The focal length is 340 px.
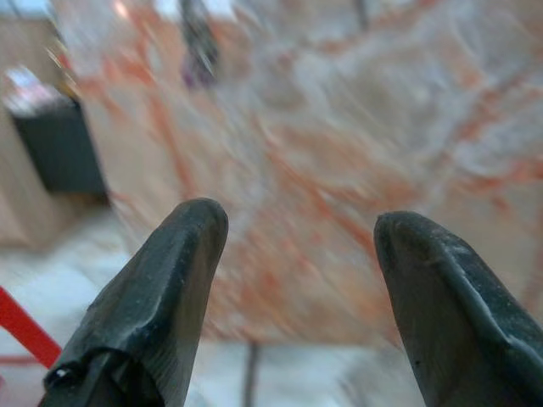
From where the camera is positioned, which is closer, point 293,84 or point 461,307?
point 461,307

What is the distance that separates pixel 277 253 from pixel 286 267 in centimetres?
3.3

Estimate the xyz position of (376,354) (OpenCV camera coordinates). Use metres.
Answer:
(0.278, 0.415, 0.903)

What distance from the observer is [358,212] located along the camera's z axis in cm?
53.3

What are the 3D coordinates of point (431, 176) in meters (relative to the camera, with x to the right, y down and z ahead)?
(0.232, -0.032, 0.495)

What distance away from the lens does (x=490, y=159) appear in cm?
47.5

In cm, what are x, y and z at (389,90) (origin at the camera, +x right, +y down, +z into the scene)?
(15.5, -14.3, 44.6)

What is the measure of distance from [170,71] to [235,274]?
0.354 m

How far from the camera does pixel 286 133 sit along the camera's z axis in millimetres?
486

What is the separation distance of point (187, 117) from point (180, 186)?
0.115m

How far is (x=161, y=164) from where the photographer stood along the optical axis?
53.1cm

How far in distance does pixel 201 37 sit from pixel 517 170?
1.549 ft

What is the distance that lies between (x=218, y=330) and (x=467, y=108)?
586 millimetres

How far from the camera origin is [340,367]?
2.875 ft

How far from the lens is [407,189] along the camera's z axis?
0.508 metres

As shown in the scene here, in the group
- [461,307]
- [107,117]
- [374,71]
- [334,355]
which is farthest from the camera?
[334,355]

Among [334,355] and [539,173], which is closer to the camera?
[539,173]

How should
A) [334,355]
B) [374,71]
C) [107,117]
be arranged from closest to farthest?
1. [374,71]
2. [107,117]
3. [334,355]

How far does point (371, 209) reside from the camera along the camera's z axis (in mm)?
528

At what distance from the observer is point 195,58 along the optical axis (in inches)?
17.78

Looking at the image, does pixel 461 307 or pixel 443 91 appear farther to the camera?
pixel 443 91

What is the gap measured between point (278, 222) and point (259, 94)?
205 millimetres

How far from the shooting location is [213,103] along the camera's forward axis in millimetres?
477
